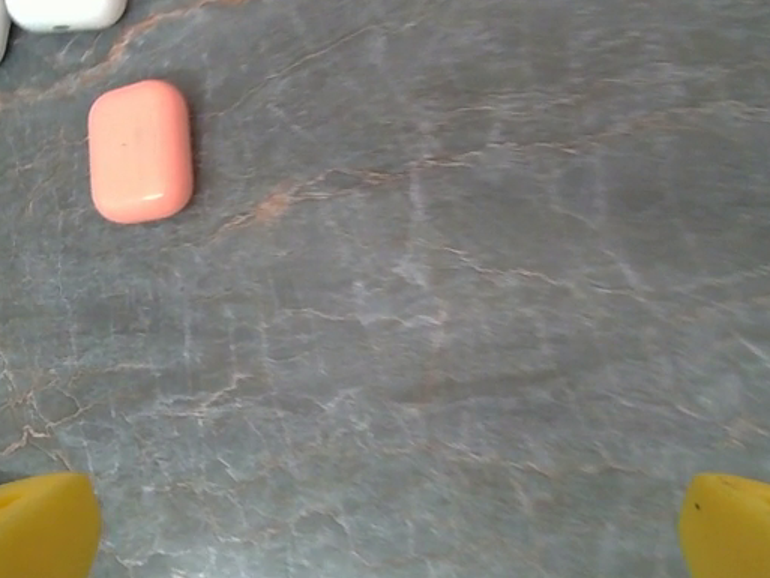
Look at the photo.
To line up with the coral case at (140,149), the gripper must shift left.
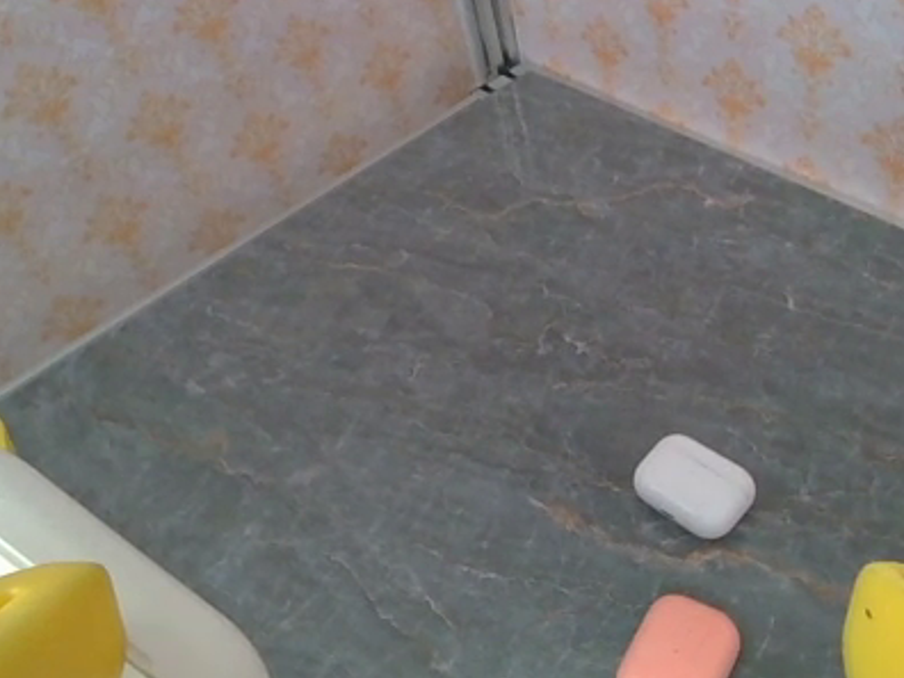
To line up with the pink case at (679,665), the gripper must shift right.
